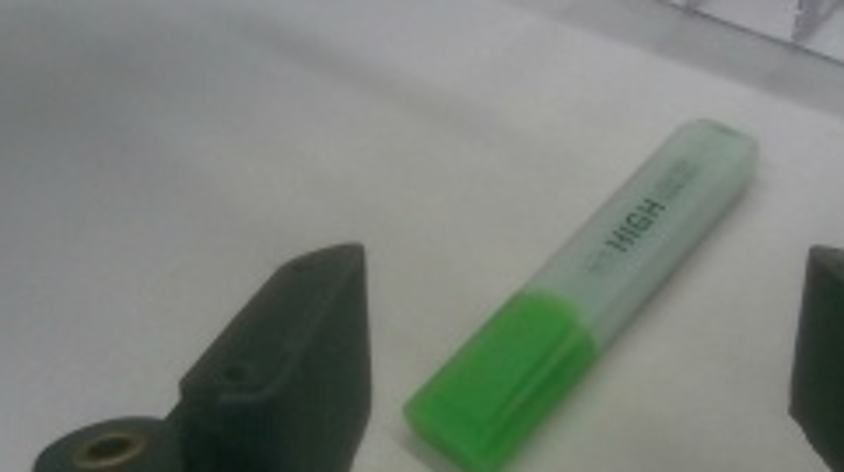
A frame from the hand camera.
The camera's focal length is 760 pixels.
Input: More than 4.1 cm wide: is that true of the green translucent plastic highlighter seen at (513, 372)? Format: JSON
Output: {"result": false}
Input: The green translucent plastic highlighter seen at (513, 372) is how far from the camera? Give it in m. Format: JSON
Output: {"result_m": 0.166}
